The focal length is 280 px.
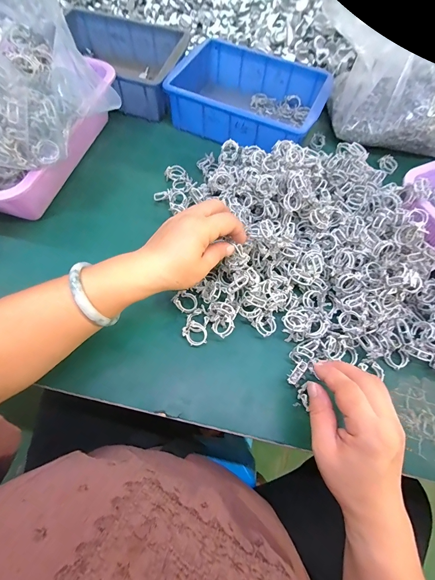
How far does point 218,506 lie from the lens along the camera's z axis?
240 millimetres

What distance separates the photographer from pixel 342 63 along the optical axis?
532 millimetres

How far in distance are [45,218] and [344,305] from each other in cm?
42.3

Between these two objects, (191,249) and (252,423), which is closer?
(191,249)

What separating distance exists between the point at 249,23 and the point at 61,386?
2.655ft

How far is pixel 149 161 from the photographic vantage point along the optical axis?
18.78 inches

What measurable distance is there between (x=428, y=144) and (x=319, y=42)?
0.970 ft

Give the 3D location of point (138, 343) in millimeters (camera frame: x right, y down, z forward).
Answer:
(-96, 66, 343)

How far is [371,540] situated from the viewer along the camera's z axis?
0.697 feet

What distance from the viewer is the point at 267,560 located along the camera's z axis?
20.7 cm

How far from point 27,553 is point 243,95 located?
683 mm

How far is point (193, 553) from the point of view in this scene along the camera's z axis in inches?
7.15

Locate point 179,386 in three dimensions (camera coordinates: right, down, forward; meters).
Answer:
(-0.042, 0.108, 0.315)

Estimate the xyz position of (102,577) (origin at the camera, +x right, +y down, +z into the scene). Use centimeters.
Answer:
(-6.1, 15.3, 15.0)

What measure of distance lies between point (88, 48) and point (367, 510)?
0.827m

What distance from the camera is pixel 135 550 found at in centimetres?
16.8

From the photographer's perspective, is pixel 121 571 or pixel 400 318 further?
pixel 400 318

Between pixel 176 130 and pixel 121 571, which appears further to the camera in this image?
pixel 176 130

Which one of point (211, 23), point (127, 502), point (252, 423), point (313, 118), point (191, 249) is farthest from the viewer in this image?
point (211, 23)

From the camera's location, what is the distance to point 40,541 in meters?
0.155

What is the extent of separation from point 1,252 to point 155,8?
24.82 inches

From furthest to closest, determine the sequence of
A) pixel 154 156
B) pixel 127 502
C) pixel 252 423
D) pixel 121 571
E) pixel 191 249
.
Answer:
pixel 154 156 → pixel 252 423 → pixel 191 249 → pixel 127 502 → pixel 121 571

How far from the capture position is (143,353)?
0.336 meters
